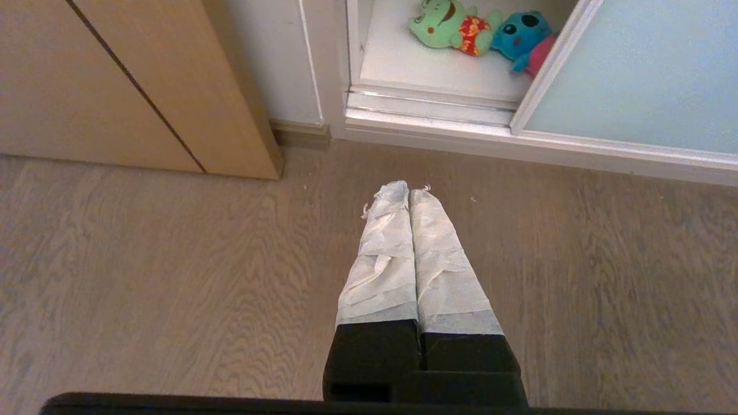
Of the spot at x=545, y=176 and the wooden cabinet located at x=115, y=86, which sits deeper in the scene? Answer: The spot at x=545, y=176.
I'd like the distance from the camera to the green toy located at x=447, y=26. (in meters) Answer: Around 0.82 meters.
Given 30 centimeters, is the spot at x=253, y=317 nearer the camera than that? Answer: No.
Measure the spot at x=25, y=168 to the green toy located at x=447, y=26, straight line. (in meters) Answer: Around 1.00 meters.
